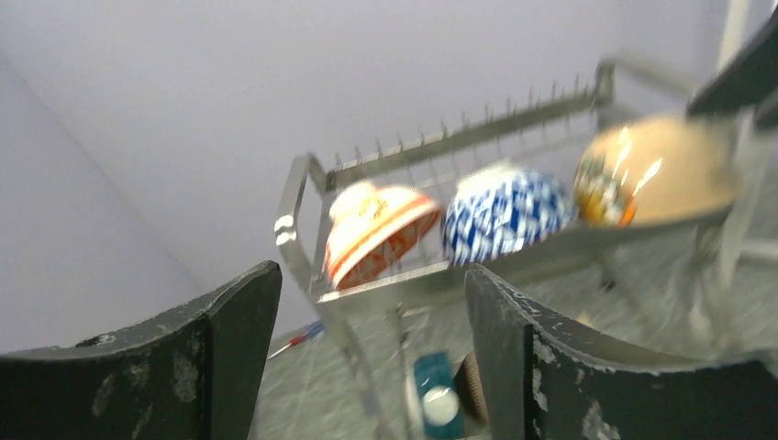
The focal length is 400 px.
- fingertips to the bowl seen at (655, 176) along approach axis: 12 cm.
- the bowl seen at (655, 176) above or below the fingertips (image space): Above.
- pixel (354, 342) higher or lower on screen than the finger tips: Lower.
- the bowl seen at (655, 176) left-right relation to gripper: Right.
